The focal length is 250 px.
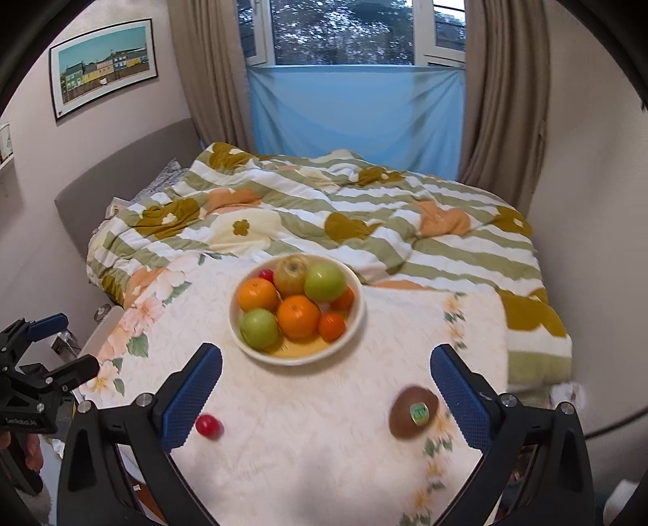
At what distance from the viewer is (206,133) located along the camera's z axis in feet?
4.49

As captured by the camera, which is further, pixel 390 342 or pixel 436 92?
pixel 436 92

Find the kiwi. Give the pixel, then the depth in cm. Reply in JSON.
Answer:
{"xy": [413, 412], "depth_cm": 22.0}

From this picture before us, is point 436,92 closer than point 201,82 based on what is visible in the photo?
Yes

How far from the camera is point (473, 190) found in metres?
1.01

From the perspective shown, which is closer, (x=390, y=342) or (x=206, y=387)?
(x=206, y=387)

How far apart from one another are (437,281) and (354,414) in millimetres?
462

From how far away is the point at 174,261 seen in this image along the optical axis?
1.603 ft

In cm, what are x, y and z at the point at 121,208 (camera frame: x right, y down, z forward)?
(-100.3, -33.4, 88.8)

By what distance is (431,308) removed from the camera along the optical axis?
36.7 cm

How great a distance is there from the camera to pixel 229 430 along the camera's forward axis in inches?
9.80

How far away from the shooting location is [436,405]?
0.23 meters

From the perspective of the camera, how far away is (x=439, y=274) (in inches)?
25.78

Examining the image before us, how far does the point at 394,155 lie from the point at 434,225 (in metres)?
0.79

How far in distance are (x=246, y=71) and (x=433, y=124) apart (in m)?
1.15

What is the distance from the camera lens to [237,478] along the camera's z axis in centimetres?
20.4

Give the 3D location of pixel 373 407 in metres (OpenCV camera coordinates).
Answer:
(0.058, 0.157, 0.266)

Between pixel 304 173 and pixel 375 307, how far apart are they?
0.87 meters
